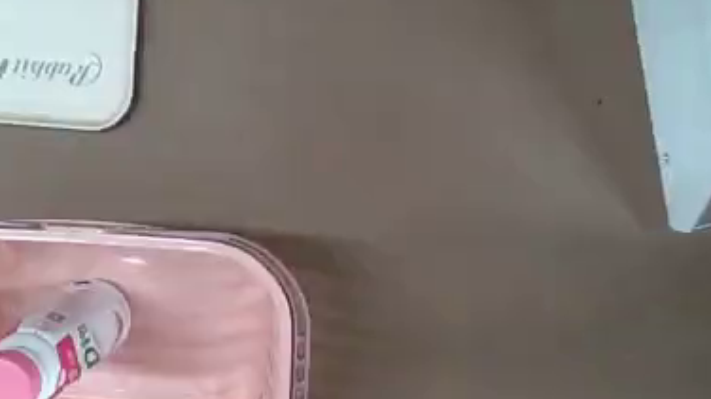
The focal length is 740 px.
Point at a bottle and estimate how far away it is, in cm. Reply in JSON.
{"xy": [50, 350], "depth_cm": 46.7}
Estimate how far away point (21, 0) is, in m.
0.596
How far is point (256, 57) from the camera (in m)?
0.603
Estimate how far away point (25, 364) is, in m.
0.441
